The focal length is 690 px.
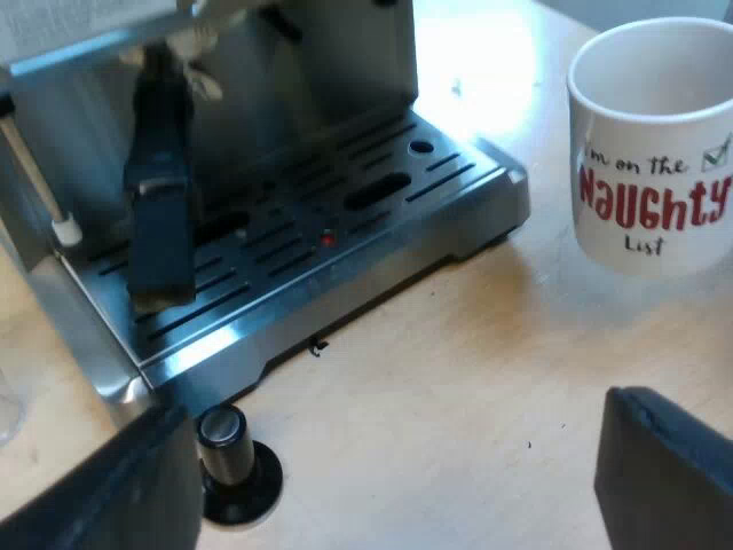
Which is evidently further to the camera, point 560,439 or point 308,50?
point 308,50

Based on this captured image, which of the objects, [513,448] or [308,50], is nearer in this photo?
[513,448]

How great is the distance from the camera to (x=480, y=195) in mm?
473

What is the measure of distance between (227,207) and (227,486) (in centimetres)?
18.6

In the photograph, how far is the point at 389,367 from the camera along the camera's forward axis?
1.443 ft

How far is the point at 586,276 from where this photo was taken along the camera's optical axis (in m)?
0.50

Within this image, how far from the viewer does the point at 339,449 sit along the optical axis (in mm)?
400

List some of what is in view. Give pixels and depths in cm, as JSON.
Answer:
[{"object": "espresso machine", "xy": [241, 103], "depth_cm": 44.3}, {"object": "black-knob tamper", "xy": [235, 458], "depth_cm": 33.9}]

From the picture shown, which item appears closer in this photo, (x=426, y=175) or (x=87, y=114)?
(x=87, y=114)

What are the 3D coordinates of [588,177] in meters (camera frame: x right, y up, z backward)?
(0.108, 0.059, -0.355)

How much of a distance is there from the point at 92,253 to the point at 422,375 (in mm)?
215

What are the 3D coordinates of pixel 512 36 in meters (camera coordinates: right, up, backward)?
(0.141, 0.265, -0.722)

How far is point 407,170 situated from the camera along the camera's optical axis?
48.5 centimetres

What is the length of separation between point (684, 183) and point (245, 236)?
25.3cm

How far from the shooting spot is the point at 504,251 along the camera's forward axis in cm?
51.2

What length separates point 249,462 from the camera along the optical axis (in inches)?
13.84

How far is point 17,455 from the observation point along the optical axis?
1.294 feet

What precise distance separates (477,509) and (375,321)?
0.467 ft
